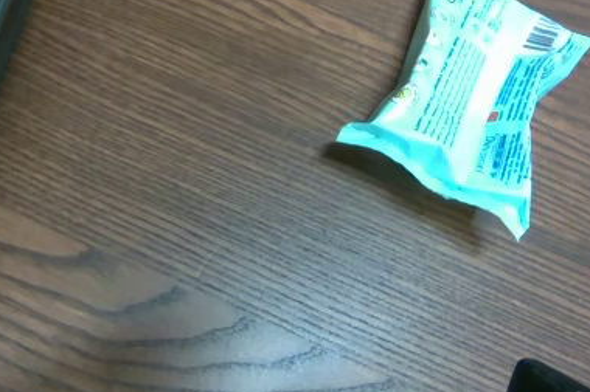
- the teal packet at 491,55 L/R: right
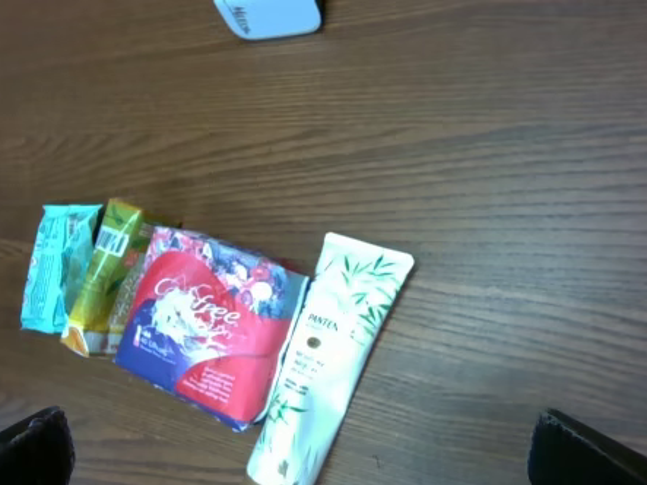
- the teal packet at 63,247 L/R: left
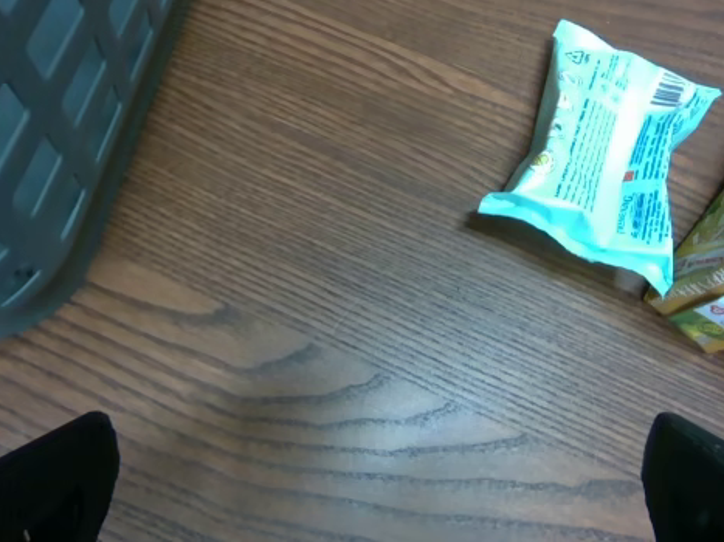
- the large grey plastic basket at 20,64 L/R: left
